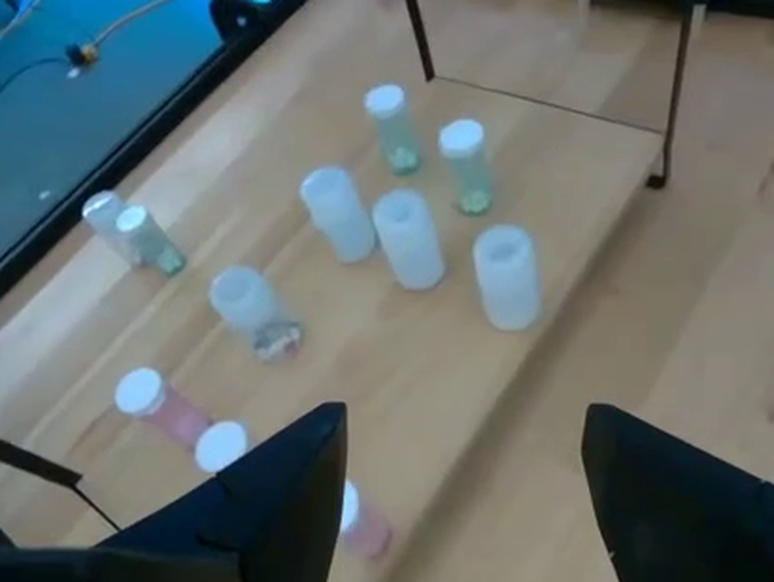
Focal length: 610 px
### Does the white cap at pixel (221, 445) lie within pixel columns width / 2 to width?
no

### If the goal is to get the pink bottle at pixel (150, 401) farther from the photo's vertical midline, should I tap its left or right side?
right

### Were the white cap at pixel (221, 445) moved across to the gripper's other side, would it appear right of the gripper in the image?
yes

